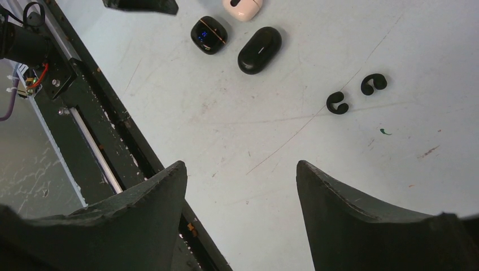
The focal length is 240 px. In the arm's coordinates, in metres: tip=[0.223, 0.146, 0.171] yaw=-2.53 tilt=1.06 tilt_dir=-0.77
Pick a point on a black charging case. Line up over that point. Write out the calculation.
Black charging case: pixel (260, 50)
Going straight down, the gripper lands at: (285, 167)
Offset right in the image ~ -0.022 m
Offset up in the image ~ 0.146 m
Image right, in the arm's axes = (cos(yaw), sin(yaw)) = (cos(-2.53), sin(-2.53)) = (-0.819, -0.574)
Image up, in the arm's axes = (-sin(yaw), cos(yaw)) = (0.574, -0.819)
Move = offset right * image right + offset up * image up = -0.022 * (-0.819, -0.574) + 0.146 * (0.574, -0.819) = (0.102, -0.107) m
New position = tip + move = (0.223, 0.146) + (0.102, -0.107) = (0.325, 0.039) m
Distance to move = sqrt(0.102**2 + (-0.107)**2) = 0.148 m
Lined up to begin with (within 0.02 m)? 0.148 >= 0.02, so no
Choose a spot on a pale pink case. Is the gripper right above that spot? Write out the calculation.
Pale pink case: pixel (245, 11)
Going straight down, the gripper lands at: (285, 167)
Offset right in the image ~ -0.041 m
Offset up in the image ~ 0.206 m
Image right, in the arm's axes = (cos(yaw), sin(yaw)) = (cos(-2.53), sin(-2.53)) = (-0.819, -0.574)
Image up, in the arm's axes = (-sin(yaw), cos(yaw)) = (0.574, -0.819)
Move = offset right * image right + offset up * image up = -0.041 * (-0.819, -0.574) + 0.206 * (0.574, -0.819) = (0.152, -0.145) m
New position = tip + move = (0.223, 0.146) + (0.152, -0.145) = (0.375, 0.001) m
Distance to move = sqrt(0.152**2 + (-0.145)**2) = 0.210 m
Lined up (within 0.02 m)? 0.210 >= 0.02, so no
